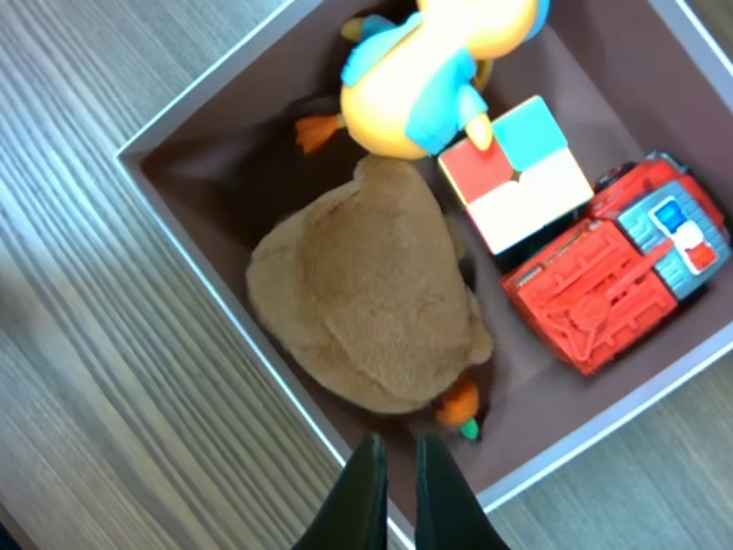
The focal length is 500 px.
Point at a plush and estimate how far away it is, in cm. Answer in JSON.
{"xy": [364, 298], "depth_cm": 19.5}
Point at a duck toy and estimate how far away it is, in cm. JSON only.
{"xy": [417, 67], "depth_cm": 19.1}
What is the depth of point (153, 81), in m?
0.27
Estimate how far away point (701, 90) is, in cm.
17.9
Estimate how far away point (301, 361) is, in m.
0.20
